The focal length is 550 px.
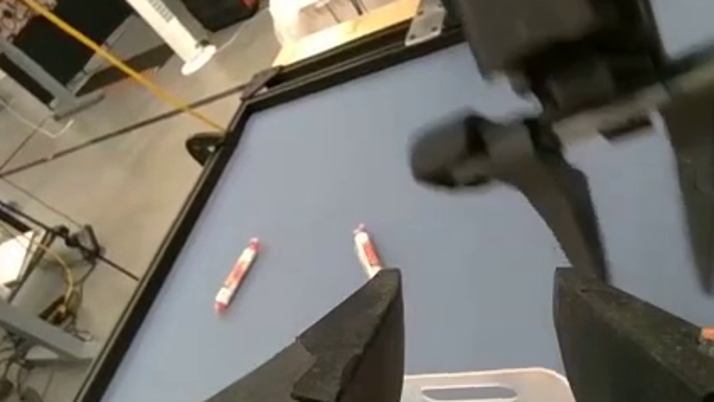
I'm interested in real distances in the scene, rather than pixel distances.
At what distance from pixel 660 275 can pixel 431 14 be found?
478 millimetres

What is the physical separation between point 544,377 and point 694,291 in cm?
13.5

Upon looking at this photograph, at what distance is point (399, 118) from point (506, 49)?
17.51 inches

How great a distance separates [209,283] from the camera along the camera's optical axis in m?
0.623

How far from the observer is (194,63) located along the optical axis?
415.1 centimetres

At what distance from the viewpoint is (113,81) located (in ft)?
16.514

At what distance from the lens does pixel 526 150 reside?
0.739 ft

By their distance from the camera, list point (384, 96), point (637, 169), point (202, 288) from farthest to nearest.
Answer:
point (384, 96)
point (202, 288)
point (637, 169)

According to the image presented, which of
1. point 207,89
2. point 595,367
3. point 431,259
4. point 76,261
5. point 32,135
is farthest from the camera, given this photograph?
point 32,135

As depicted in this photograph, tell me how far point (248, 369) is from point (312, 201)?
195mm

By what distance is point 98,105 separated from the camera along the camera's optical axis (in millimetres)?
4793

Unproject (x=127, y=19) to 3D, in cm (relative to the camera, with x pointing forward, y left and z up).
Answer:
(559.1, 220.1, 176.1)

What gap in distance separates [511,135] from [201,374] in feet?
1.354

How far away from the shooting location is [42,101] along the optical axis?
5187mm

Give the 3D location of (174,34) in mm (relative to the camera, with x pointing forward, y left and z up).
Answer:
(4015, 1265, 1170)

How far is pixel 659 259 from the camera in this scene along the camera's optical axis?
0.341 metres

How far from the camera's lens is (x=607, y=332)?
7.6 cm

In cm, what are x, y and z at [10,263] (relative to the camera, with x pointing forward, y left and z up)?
(289.8, 168.8, -30.8)

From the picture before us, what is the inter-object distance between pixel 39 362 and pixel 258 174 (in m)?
2.305

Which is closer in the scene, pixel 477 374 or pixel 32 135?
pixel 477 374

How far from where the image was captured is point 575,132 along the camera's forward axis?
230 mm

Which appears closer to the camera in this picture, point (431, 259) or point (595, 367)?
point (595, 367)

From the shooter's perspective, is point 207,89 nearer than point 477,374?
No
